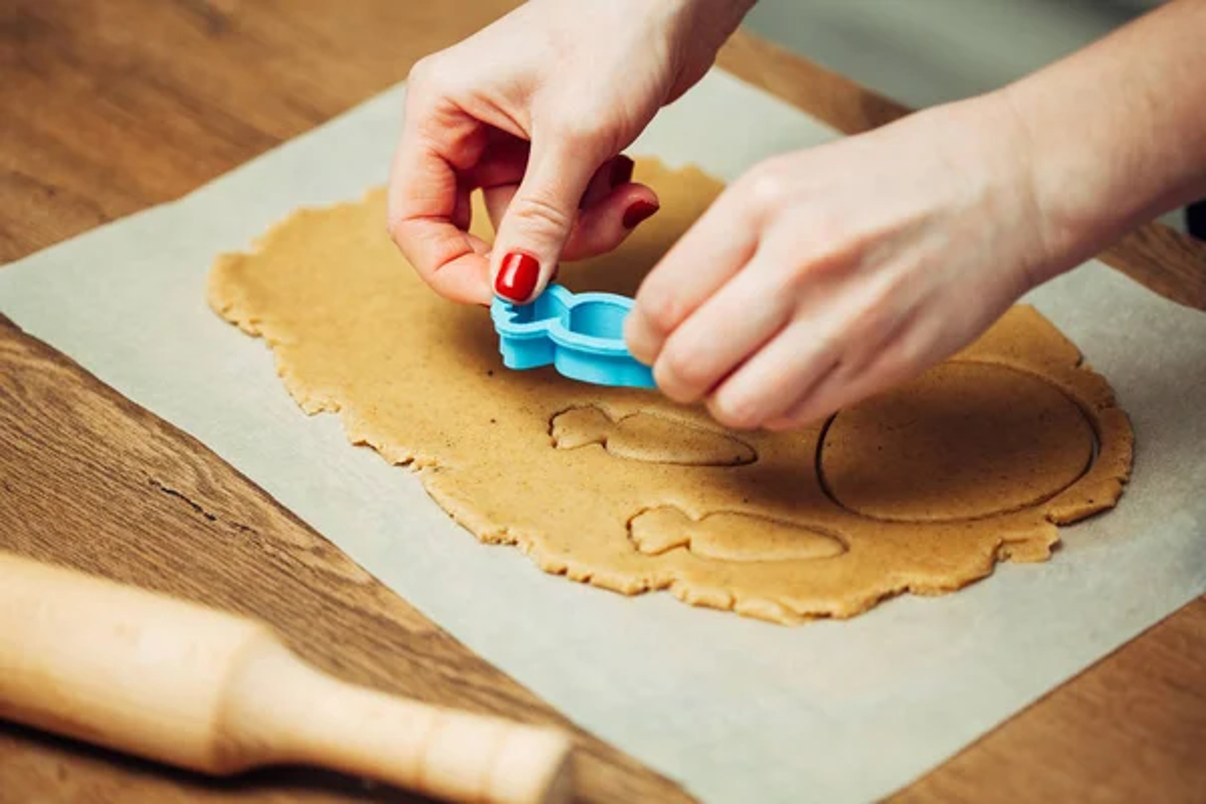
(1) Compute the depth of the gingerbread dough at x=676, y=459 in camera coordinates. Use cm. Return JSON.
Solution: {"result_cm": 76.4}
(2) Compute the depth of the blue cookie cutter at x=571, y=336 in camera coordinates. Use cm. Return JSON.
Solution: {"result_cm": 72.4}
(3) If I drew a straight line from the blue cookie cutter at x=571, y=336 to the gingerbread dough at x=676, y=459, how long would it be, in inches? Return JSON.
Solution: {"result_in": 2.6}
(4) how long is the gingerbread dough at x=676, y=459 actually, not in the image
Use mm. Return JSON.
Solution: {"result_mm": 311}
